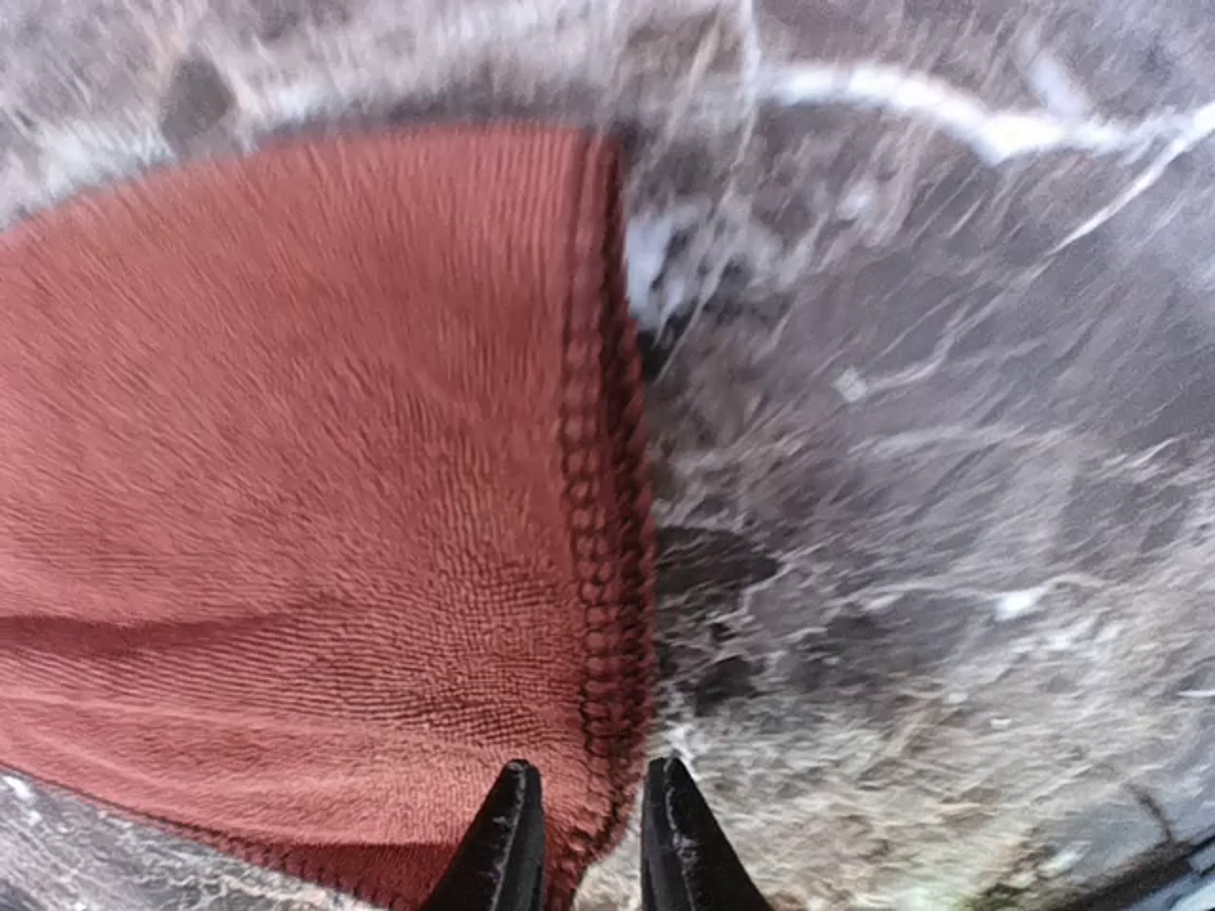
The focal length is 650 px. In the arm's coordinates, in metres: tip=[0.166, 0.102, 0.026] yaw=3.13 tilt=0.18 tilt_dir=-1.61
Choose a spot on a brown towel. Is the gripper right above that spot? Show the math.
Brown towel: pixel (327, 564)
Going straight down, the gripper lands at: (592, 743)
Error right in the picture ≈ -0.042 m
Error up in the picture ≈ 0.033 m
Picture right, in the arm's axes = (cos(yaw), sin(yaw)) = (cos(3.13), sin(3.13)) = (-1.000, 0.012)
Picture up, in the arm's axes = (-sin(yaw), cos(yaw)) = (-0.012, -1.000)
Move = error right * picture right + error up * picture up = -0.042 * (-1.000, 0.012) + 0.033 * (-0.012, -1.000) = (0.042, -0.034) m
Target = tip + move = (0.166, 0.102) + (0.042, -0.034) = (0.208, 0.068) m
Length of the move = sqrt(0.042^2 + (-0.034)^2) = 0.054 m
Lined up (within 0.02 m)? 0.054 >= 0.02, so no
